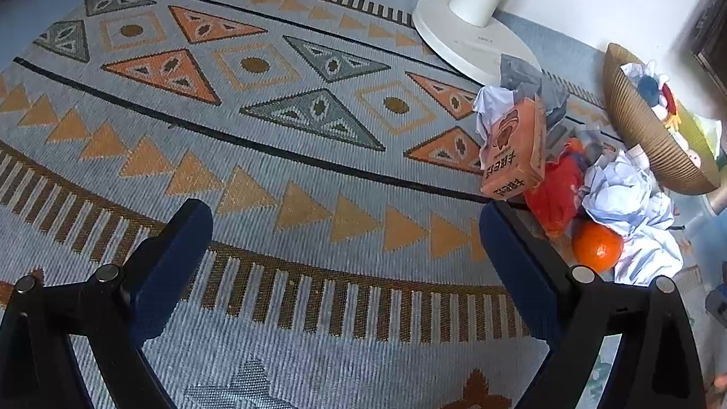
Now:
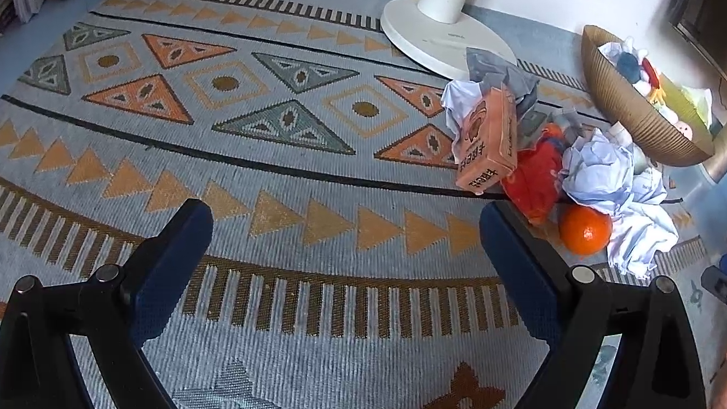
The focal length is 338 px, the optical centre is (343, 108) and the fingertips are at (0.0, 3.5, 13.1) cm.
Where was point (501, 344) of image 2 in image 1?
[512, 353]
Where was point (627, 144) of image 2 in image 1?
[644, 167]
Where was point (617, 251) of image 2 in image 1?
[624, 271]
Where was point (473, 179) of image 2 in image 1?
[499, 187]
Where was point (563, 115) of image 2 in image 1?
[586, 131]
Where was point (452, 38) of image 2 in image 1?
[481, 42]
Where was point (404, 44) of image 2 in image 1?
[436, 42]
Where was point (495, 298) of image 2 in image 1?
[510, 308]
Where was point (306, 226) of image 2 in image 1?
[334, 222]
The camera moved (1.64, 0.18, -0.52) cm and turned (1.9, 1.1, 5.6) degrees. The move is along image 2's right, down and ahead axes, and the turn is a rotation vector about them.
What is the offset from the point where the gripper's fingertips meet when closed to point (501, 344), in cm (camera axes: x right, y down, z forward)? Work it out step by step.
Match in image 1: (512, 353)
Lens distortion: too large to triangulate
Estimated depth ~ 12.4 cm
Right of the camera ~ 7.9 cm
Down from the camera ~ 11.8 cm
From the fingertips = (right, down, depth) - fingertips = (7.9, 11.8, 12.4) - (0.0, 3.5, 13.1) = (7.9, 8.3, -0.7) cm
Would closing now pinch that exact spot? no
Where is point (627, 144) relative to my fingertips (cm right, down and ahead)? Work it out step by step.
Match in image 1: (644, 167)
Lens distortion: too large to triangulate
Estimated depth ~ 18.8 cm
Right of the camera ~ 21.6 cm
Down from the camera ~ 2.7 cm
From the fingertips = (right, down, depth) - fingertips = (21.6, 2.7, 18.8) - (0.0, 3.5, 13.1) = (21.6, -0.8, 5.7) cm
Would closing now pinch that exact spot? no
